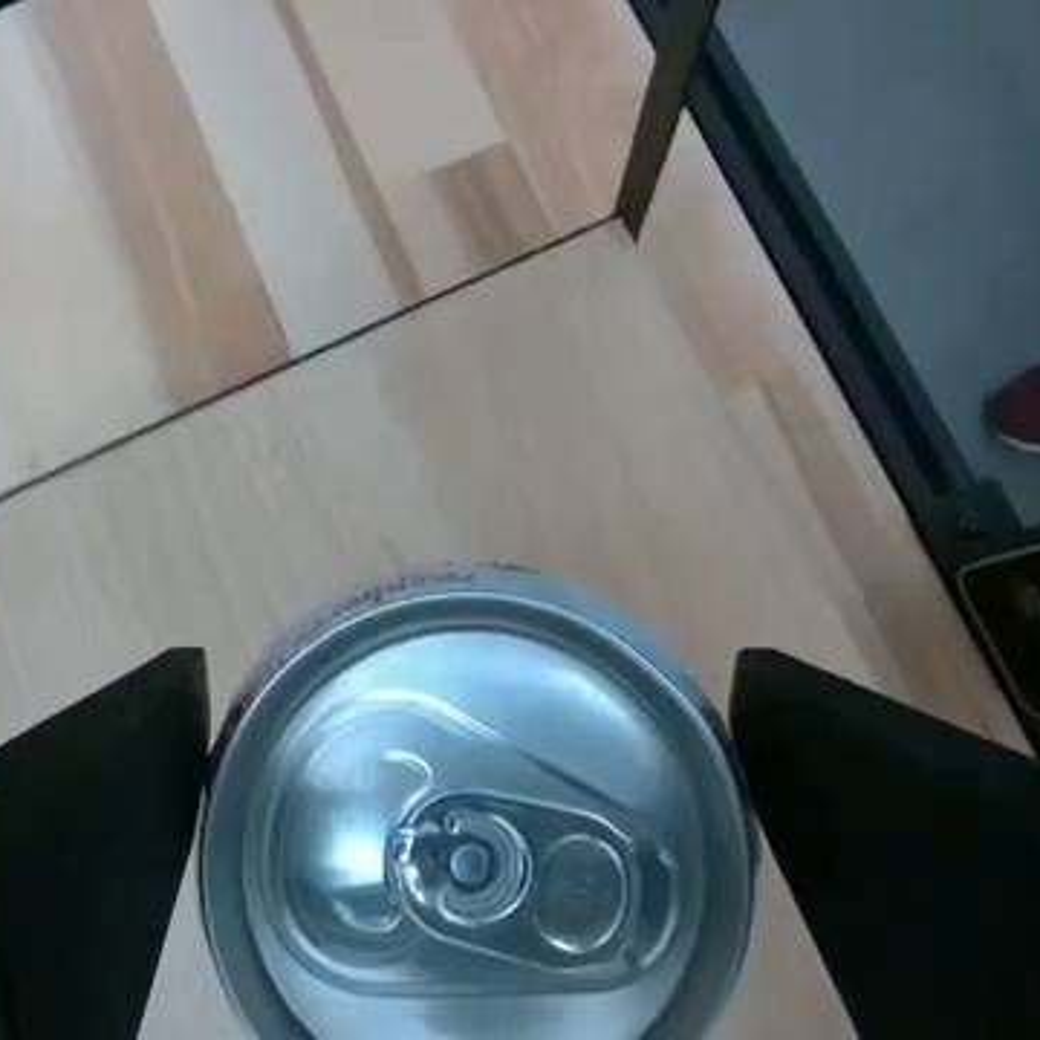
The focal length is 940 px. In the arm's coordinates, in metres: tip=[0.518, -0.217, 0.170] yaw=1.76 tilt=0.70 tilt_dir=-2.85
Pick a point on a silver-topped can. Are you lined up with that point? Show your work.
Silver-topped can: at (478, 839)
Going straight down, the gripper lands at: (473, 697)
Offset right in the picture ~ 0.000 m
Offset up in the picture ~ -0.016 m
Picture right, in the arm's axes = (cos(yaw), sin(yaw)) = (cos(1.76), sin(1.76)) = (-0.188, 0.982)
Picture up, in the arm's axes = (-sin(yaw), cos(yaw)) = (-0.982, -0.188)
Move = offset right * picture right + offset up * picture up = 0.000 * (-0.188, 0.982) + (-0.016) * (-0.982, -0.188) = (0.016, 0.003) m
Goal = tip + move = (0.518, -0.217) + (0.016, 0.003) = (0.534, -0.214) m
Distance to move = sqrt(0.016**2 + 0.003**2) = 0.016 m
Lined up (within 0.02 m)? 0.016 < 0.02, so yes
